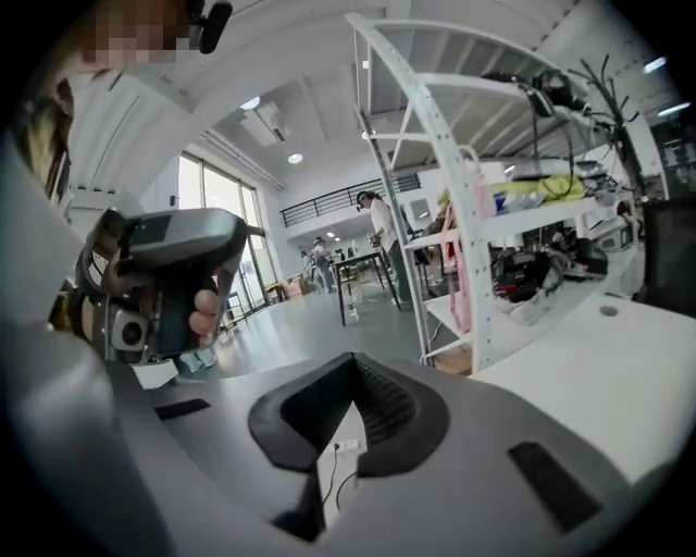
Input: Determine whether the spot at x=319, y=126 is positioned at a distance of less than 9 m from the camera. (yes/no)
Output: yes
Input: Compute the norm of the vector from the spot at x=255, y=213 to the spot at x=319, y=126. Report lengths in m.
Output: 3.67 m
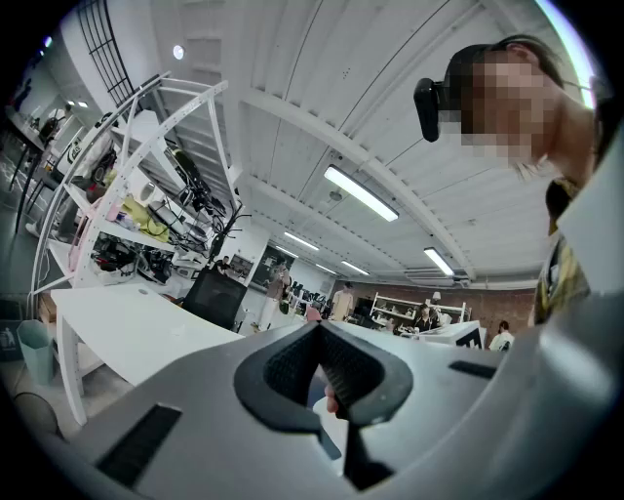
Input: Determine whether the spot at x=290, y=198 is positioned at a distance of less than 7 m from the camera. (yes/no)
Output: yes
Input: Compute the norm of the vector from the spot at x=303, y=272 to the spot at x=334, y=209. Report lengths in m.
Output: 2.79 m
